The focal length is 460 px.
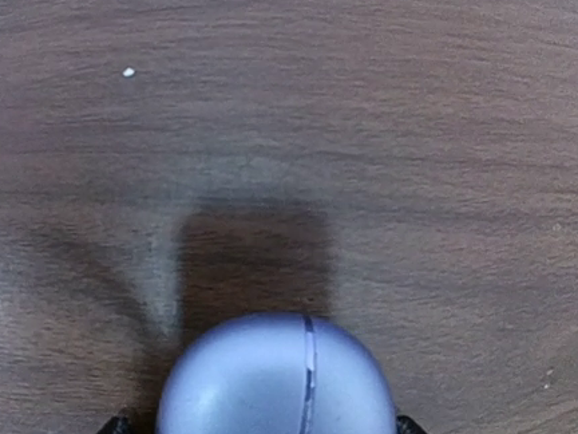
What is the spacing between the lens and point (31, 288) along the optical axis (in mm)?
100

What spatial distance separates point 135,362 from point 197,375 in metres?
0.032

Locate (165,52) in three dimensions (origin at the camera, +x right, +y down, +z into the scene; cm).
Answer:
(-3.3, -4.5, 11.5)

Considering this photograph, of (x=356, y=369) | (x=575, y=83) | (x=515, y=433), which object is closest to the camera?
(x=356, y=369)

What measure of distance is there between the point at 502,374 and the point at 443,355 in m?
0.020

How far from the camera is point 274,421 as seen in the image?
0.241ft

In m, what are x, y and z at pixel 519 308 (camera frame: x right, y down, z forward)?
(0.064, 0.025, 0.113)

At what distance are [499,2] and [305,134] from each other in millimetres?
88

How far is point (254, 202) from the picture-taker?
4.34 inches

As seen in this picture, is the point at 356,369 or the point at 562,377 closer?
the point at 356,369

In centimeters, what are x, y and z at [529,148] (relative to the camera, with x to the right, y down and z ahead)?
(7.2, -2.0, 12.2)

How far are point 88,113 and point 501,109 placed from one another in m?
0.118

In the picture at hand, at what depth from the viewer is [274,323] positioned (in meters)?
0.082

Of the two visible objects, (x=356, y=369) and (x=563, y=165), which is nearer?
(x=356, y=369)

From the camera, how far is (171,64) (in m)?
0.115

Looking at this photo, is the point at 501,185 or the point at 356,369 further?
the point at 501,185

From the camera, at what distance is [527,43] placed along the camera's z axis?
130mm

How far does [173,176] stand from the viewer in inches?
4.31

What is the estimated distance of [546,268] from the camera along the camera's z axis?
11.6 cm

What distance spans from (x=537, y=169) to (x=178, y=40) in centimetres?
11.0

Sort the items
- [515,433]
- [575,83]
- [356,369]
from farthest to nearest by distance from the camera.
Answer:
[575,83], [515,433], [356,369]

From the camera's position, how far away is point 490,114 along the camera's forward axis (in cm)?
12.3

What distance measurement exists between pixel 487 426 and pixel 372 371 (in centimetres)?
5.3
